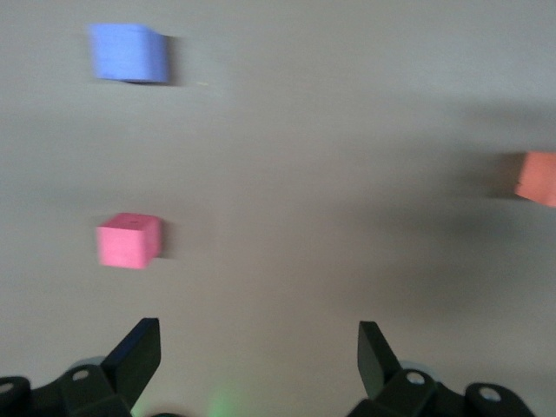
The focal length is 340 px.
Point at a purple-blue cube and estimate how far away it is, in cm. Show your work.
Location: (130, 54)
Opposite edges: (92, 53), (166, 53)
Size in the image = 166 - 92 = 74 px
True size ~ 8.8 cm
Depth = focal length * true size / size in the image = 340 * 8.8 / 74 = 40.4 cm
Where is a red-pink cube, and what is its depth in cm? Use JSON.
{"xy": [128, 239], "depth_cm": 46.0}
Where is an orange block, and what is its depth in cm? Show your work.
Location: (537, 177)
Opposite edges: (535, 152), (535, 201)
Size in the image = 201 - 152 = 49 px
True size ~ 6.8 cm
Depth = focal length * true size / size in the image = 340 * 6.8 / 49 = 47.2 cm
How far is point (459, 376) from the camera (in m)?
0.578
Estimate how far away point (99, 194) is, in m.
0.503
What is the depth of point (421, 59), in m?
0.429
